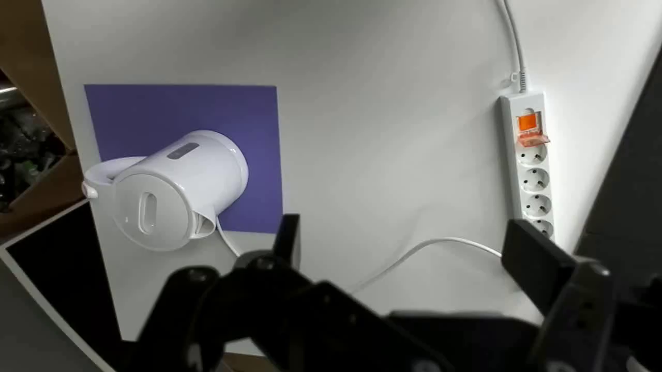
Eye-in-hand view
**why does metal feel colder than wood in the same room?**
metal conducts heat away from your hand faster than wood does.

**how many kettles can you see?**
just one

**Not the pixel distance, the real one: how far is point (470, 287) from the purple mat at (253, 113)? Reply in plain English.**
The estimated distance from the purple mat at (253, 113) to point (470, 287) is 48.7cm.

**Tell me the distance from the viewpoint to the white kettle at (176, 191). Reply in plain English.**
The distance from the camera to the white kettle at (176, 191) is 50.7cm.

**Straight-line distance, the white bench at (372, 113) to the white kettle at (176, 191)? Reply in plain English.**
As the crow flies, the white bench at (372, 113) to the white kettle at (176, 191) is 30.8cm.

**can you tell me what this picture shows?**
it's a view past a black gripper onto a white table, where a white kettle sits at a purple mat and a power strip lies off to the right.

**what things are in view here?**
a white kettle, a purple mat, a white power strip with an orange switch, some white cable and a black gripper on a white table.

